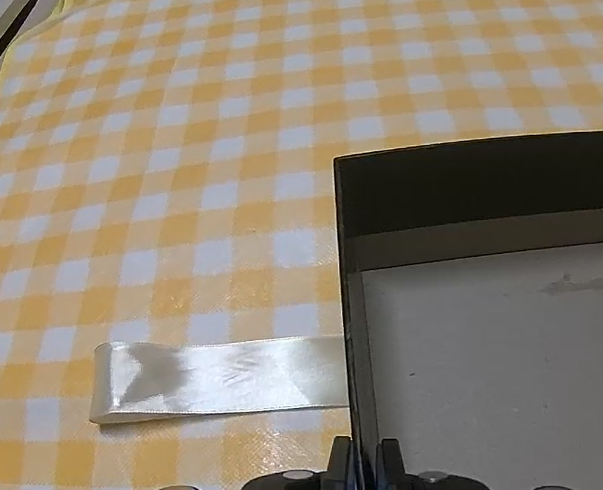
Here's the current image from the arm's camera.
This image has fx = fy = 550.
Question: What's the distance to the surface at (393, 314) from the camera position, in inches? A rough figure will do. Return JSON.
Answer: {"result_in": 9}

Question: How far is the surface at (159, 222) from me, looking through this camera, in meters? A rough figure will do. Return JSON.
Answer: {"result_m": 0.30}

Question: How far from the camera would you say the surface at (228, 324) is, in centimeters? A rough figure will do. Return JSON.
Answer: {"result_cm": 25}

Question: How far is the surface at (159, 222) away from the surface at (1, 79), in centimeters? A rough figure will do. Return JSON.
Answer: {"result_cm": 27}

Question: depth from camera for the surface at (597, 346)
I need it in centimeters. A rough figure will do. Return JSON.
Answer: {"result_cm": 19}

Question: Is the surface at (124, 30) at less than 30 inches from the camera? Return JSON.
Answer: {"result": true}

